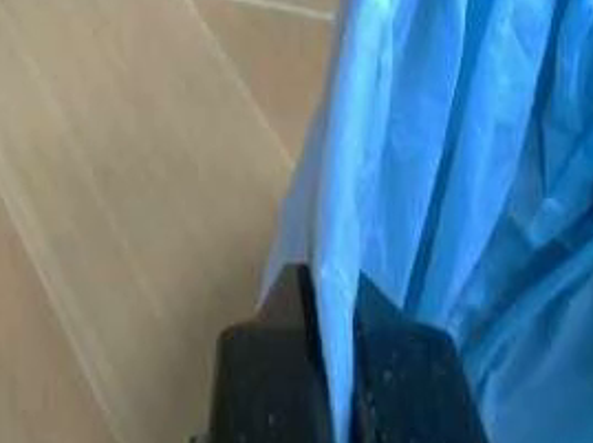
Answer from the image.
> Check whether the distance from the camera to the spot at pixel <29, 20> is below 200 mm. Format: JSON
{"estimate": false}
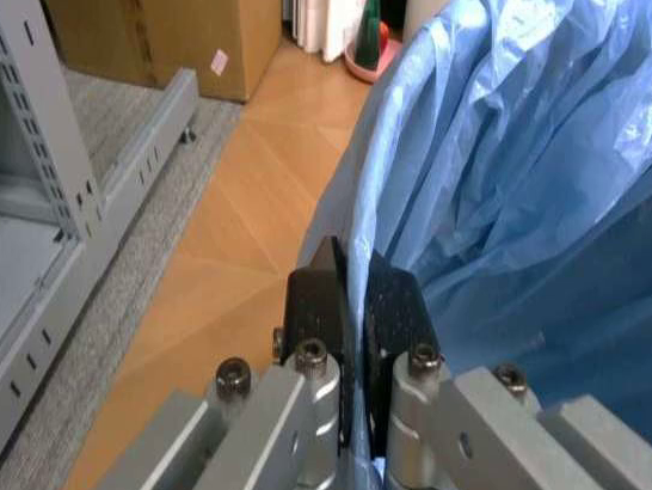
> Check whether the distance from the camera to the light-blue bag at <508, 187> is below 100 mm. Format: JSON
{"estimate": false}
